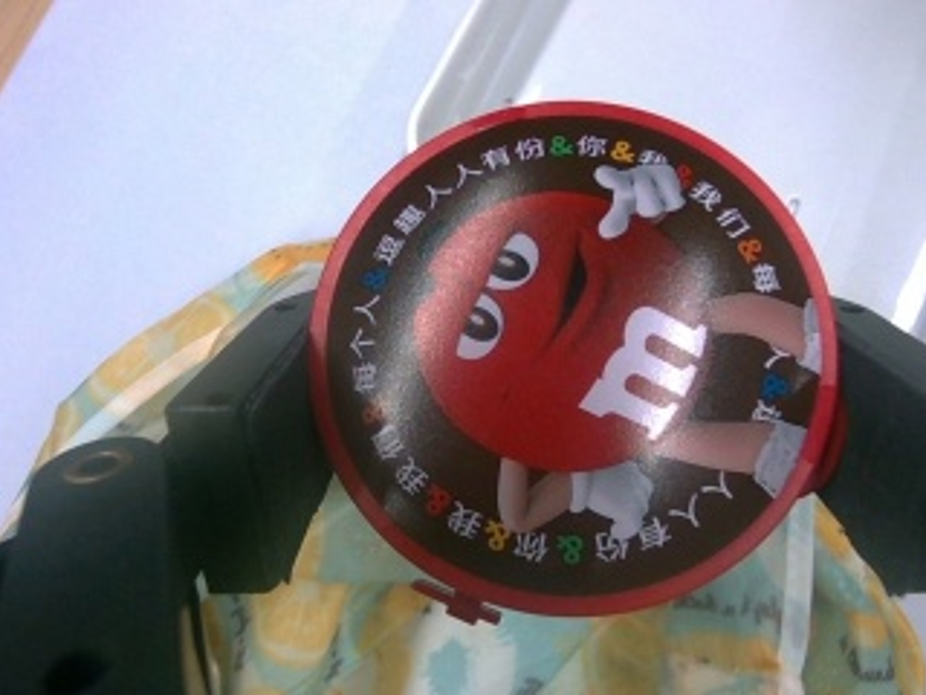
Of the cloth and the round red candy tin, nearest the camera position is the round red candy tin.
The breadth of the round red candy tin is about 3in.
